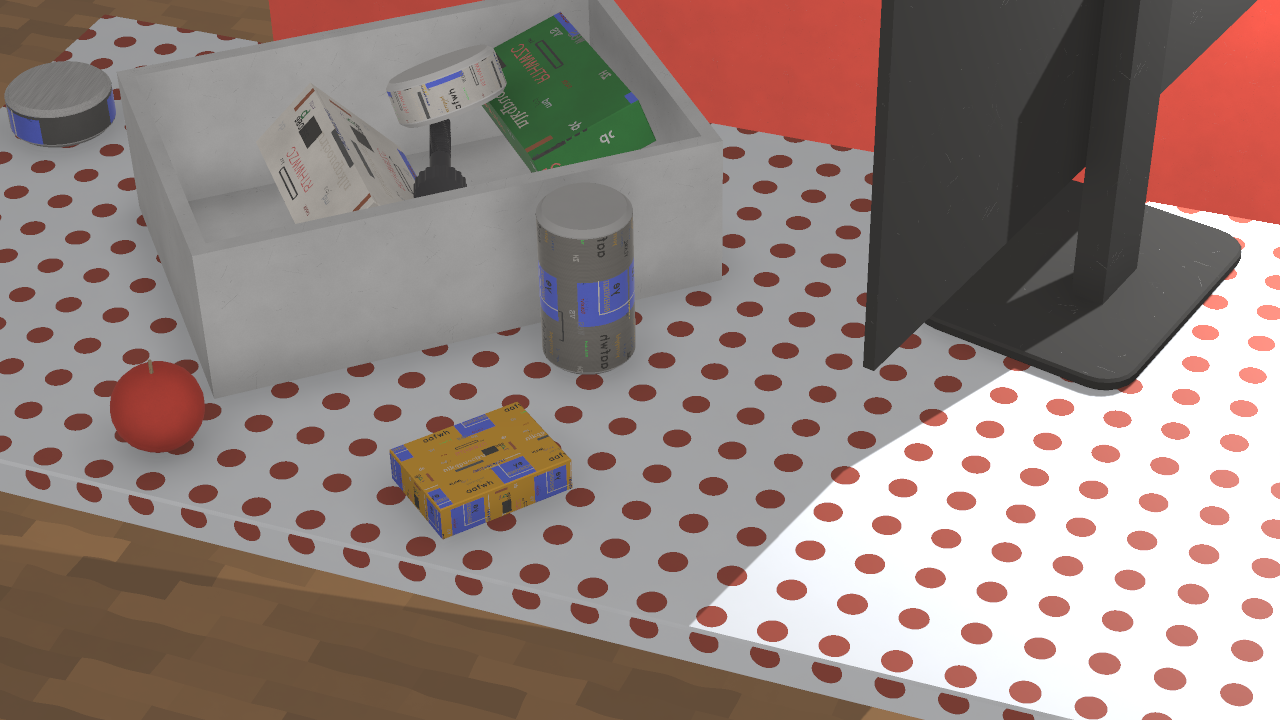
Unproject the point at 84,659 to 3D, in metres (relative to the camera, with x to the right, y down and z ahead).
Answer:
(-0.573, 0.309, 2.478)

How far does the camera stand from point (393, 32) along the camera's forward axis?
183.7cm

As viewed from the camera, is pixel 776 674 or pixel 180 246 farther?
pixel 180 246

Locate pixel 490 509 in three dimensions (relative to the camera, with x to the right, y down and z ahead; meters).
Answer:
(-0.096, 0.096, 1.549)

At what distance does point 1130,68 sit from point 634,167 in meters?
0.34

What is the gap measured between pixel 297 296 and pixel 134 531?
1.07 m

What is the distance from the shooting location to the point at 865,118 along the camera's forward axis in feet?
7.38

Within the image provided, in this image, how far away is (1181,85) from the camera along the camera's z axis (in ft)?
6.93

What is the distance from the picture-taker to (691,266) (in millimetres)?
1749

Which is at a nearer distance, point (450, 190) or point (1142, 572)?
point (1142, 572)

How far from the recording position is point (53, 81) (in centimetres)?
194.2

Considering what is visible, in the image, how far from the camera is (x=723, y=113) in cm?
230.1

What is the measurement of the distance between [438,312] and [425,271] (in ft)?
0.12

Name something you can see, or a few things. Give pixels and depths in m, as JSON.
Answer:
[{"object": "can", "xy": [446, 86], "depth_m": 1.732}, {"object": "bolt", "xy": [439, 164], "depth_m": 1.736}]

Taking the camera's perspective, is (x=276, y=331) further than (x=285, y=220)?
No

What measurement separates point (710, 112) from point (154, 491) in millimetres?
881

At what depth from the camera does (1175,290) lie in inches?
68.13

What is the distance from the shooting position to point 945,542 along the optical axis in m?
1.53
